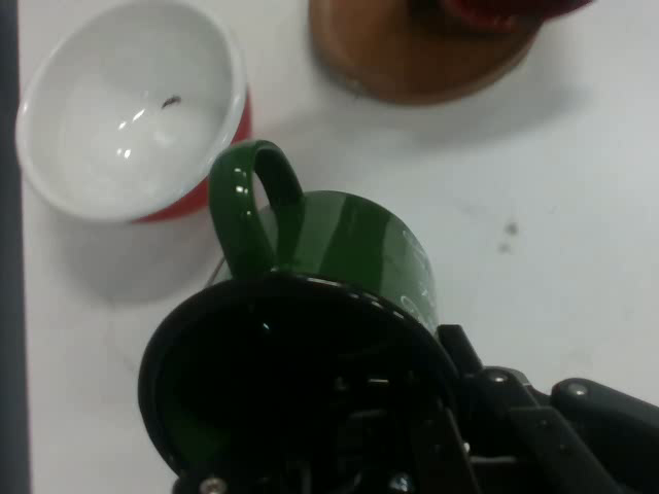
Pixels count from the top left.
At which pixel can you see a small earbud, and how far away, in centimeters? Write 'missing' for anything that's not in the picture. missing
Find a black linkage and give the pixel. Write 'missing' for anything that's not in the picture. (535, 423)
